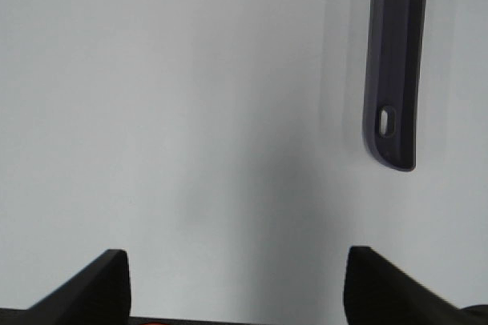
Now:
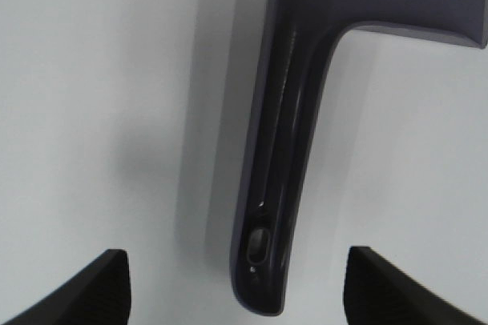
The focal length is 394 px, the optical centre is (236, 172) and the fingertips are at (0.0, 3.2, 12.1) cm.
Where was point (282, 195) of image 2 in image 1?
[402, 86]
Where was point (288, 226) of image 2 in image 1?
[411, 108]
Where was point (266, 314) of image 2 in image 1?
[401, 169]
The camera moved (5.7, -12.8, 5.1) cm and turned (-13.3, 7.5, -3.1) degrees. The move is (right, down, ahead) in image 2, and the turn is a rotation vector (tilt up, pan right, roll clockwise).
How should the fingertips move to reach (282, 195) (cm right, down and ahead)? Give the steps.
In image 1: (402, 86)
Lens distortion: small
Without the rotation = (402, 86) rotated by (13.3, -7.5, 3.1) degrees = (361, -2)
Shift in y = -2 - 195 = -197 px
Pixels from centre = -2 - 172 = -174 px
Depth = (focal length · move down - pixels from centre · move ahead) / shift = (394 · (-12.8) - (-174) · 5.1) / (-197) = (-5043.2 - (-887.4)) / (-197) = -4155.8 / (-197) = 21.1 cm
Right of the camera = (x - centre x) · depth / focal length = (282 - 236) · 21.1 / 394 = 2.5 cm
Down from the camera = (y - centre y) · depth / focal length = (195 - 172) · 21.1 / 394 = 1.2 cm
From the fingertips = (right, down, depth) - fingertips = (2.5, 1.2, 21.1) - (0.0, 3.2, 12.1) = (2.5, -2.0, 9.0) cm
Between the fingers? no
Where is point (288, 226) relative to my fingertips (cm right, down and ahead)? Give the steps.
In image 1: (411, 108)
Lens distortion: small
Without the rotation = (411, 108) rotated by (13.3, -7.5, 3.1) degrees = (367, 23)
Shift in y = 23 - 226 = -203 px
Pixels from centre = 23 - 172 = -149 px
Depth = (focal length · move down - pixels from centre · move ahead) / shift = (394 · (-12.8) - (-149) · 5.1) / (-203) = (-5043.2 - (-759.9)) / (-203) = -4283.3 / (-203) = 21.1 cm
Right of the camera = (x - centre x) · depth / focal length = (288 - 236) · 21.1 / 394 = 2.8 cm
Down from the camera = (y - centre y) · depth / focal length = (226 - 172) · 21.1 / 394 = 2.9 cm
From the fingertips = (right, down, depth) - fingertips = (2.8, 2.9, 21.1) - (0.0, 3.2, 12.1) = (2.8, -0.3, 9.0) cm
Between the fingers? no
